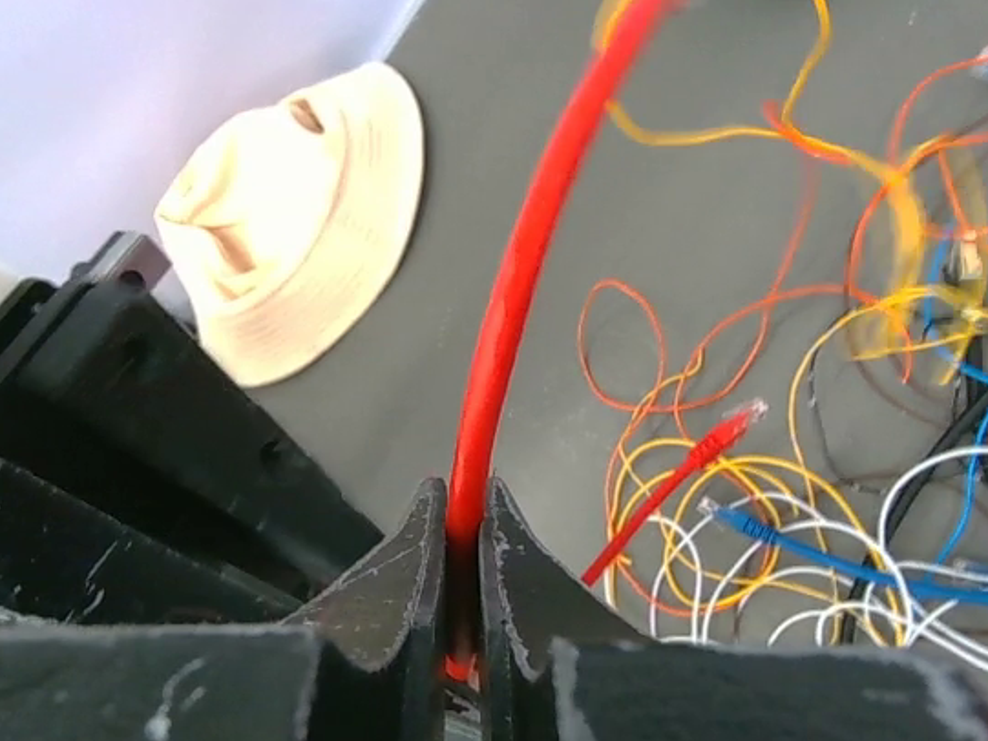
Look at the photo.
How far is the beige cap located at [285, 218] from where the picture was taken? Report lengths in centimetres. 54.4 cm
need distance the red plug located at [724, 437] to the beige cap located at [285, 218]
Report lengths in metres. 0.359 m
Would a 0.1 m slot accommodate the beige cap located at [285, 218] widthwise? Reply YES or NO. NO
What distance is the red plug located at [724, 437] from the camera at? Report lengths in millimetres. 382 mm
